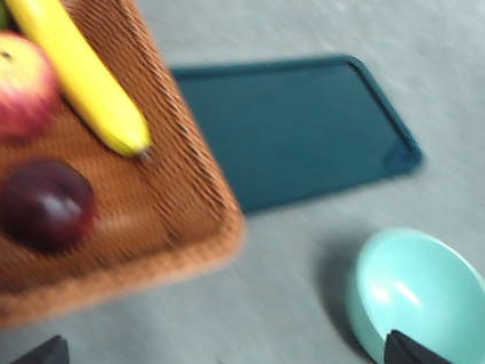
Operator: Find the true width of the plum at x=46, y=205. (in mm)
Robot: 57 millimeters
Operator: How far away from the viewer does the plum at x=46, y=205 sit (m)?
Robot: 0.314 meters
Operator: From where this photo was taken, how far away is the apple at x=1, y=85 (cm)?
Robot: 33.2 centimeters
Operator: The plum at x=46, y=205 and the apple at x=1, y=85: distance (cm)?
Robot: 8.7 centimeters
